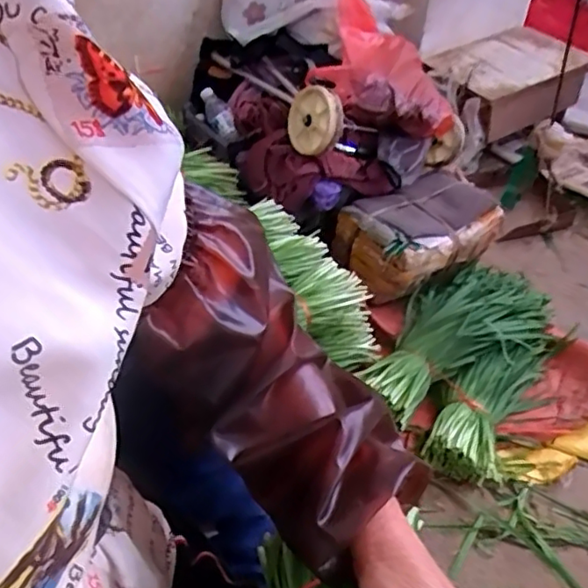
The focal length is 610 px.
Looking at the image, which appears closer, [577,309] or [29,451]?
[29,451]

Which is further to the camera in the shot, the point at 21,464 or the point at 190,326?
the point at 190,326

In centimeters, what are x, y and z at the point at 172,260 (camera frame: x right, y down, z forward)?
(-6.1, -1.7, 30.9)

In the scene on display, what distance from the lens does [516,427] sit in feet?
3.732

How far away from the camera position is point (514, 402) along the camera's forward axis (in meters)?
1.168

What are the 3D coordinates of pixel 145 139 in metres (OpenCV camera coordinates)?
(-0.057, -0.059, 0.234)

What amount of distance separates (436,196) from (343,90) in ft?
1.070

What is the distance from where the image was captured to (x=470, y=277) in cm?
137.7

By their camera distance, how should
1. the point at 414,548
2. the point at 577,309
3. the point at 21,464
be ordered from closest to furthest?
1. the point at 21,464
2. the point at 414,548
3. the point at 577,309

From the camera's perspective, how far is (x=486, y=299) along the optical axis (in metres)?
1.263

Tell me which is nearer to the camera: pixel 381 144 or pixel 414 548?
pixel 414 548

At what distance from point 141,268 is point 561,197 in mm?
1800

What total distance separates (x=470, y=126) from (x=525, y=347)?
0.724 m

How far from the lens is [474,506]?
102.7 centimetres

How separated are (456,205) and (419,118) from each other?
241 mm

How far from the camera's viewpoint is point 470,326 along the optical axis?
118.5cm

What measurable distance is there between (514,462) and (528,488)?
0.166 feet

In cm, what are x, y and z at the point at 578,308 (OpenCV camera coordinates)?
(68.5, 3.5, 147.9)

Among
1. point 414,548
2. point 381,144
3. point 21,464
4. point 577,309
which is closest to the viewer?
point 21,464

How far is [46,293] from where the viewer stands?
0.214 m

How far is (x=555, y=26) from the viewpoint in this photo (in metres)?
1.943

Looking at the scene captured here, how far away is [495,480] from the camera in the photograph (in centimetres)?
106.7

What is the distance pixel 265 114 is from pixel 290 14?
0.817 ft
